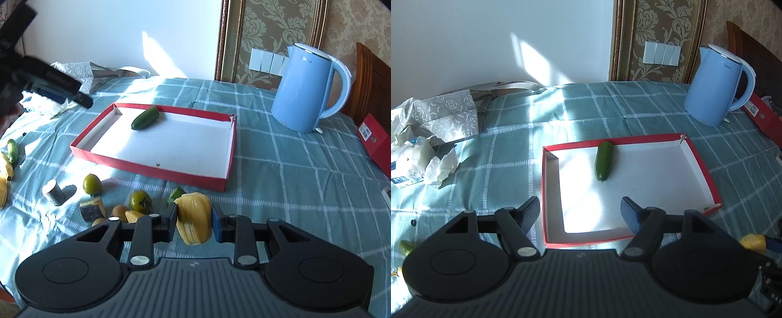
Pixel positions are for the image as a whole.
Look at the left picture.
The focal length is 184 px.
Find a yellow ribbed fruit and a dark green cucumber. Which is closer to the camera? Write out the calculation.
Yellow ribbed fruit: at (195, 228), depth ≈ 12.8 cm
Dark green cucumber: at (145, 118), depth ≈ 39.4 cm
Depths: 12.8 < 39.4
Answer: yellow ribbed fruit
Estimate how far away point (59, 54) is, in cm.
70.6
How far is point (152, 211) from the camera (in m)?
0.270
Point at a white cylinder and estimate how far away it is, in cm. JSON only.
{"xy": [53, 192], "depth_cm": 24.5}
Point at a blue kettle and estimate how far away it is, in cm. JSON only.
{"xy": [305, 91], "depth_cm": 37.7}
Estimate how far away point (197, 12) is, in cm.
54.2
